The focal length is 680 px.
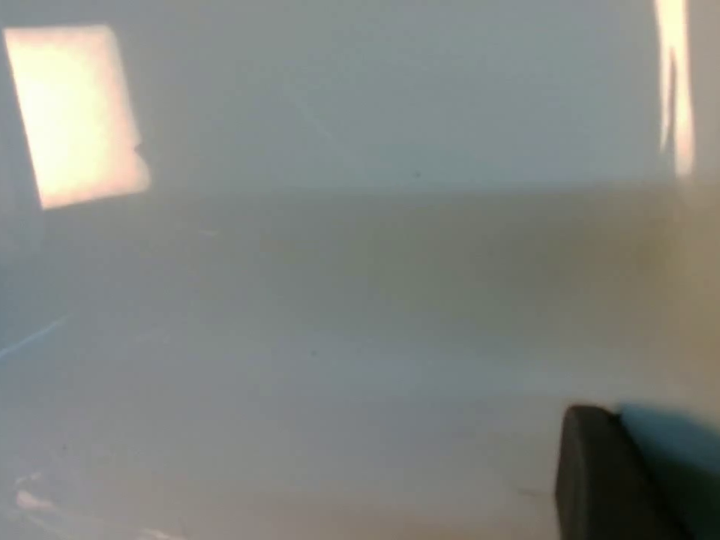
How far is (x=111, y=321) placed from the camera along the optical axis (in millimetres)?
161

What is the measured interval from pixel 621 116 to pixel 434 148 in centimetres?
3.2

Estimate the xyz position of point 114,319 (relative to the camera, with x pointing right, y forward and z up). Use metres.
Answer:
(-0.055, 0.160, -0.011)

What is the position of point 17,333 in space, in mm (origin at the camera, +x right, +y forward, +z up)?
(-84, 175, -16)

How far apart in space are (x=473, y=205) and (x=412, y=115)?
0.019 m

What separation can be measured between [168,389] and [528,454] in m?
0.082

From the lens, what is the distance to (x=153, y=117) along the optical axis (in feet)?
0.475

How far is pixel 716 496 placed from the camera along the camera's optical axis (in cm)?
10.8

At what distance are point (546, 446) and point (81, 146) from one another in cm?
11.6

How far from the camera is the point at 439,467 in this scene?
0.132 metres

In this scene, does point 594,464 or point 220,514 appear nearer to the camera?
point 594,464

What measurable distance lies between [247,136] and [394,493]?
0.077 metres

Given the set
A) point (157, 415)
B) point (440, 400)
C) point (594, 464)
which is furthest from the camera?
point (157, 415)

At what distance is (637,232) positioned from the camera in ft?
0.356

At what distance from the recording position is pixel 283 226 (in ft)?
0.446

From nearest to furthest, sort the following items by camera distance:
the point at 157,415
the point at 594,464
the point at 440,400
the point at 594,464 → the point at 440,400 → the point at 157,415

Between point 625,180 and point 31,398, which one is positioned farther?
point 31,398

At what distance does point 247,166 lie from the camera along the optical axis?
0.137 metres

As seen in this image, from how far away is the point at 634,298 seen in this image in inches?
4.36

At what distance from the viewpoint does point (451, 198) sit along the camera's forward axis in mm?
120

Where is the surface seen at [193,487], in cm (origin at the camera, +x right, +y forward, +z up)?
(-3.8, 16.0, -5.0)

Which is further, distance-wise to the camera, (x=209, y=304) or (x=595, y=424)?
(x=209, y=304)

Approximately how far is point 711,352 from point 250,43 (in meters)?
0.099
